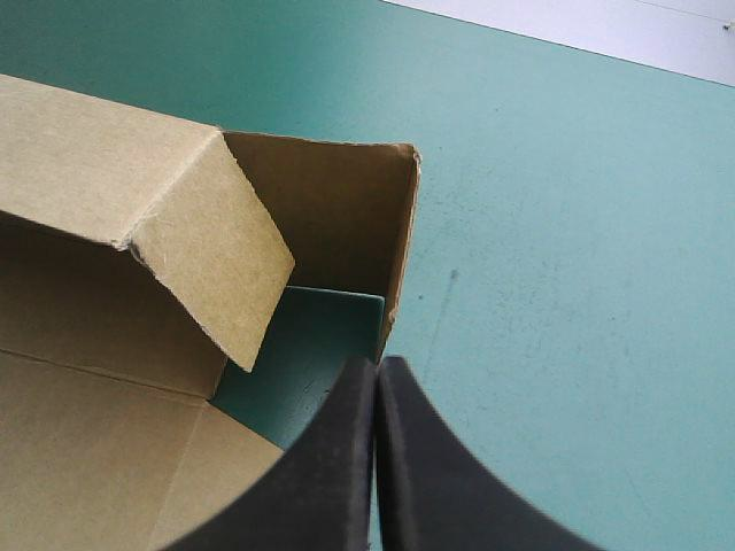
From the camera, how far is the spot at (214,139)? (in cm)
Around 30.1 centimetres
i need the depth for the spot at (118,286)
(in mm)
Around 432 millimetres
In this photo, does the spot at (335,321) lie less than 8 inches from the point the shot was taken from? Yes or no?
No
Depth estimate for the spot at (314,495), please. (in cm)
Around 7.1 centimetres
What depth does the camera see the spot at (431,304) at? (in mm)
Around 456 millimetres
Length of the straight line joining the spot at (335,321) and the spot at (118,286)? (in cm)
Around 16.6 centimetres
